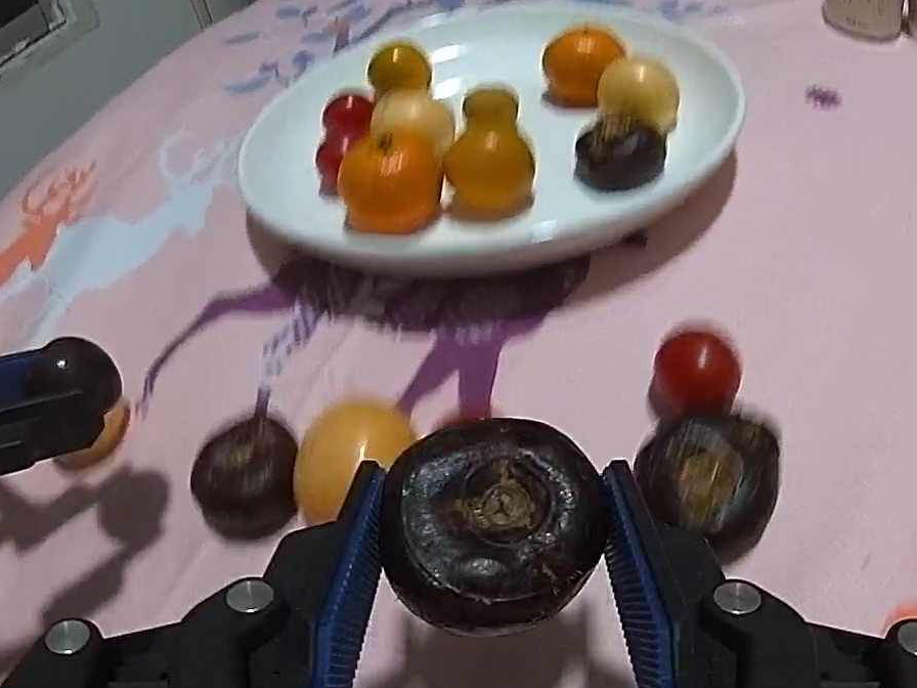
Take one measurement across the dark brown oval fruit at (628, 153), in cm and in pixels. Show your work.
True size ≈ 4.0 cm
Edges: (575, 153), (665, 153)
Size in pixels = 665 - 575 = 90 px
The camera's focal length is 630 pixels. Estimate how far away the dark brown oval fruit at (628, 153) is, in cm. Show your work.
Distance from the camera = focal length × true size / size in pixels = 630 × 4.0 / 90 = 28.0 cm
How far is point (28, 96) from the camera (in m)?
1.033
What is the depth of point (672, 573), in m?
0.083
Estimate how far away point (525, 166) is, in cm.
25.9
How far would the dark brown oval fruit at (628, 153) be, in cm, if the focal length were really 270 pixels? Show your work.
Distance from the camera = focal length × true size / size in pixels = 270 × 4.0 / 90 = 12.0 cm
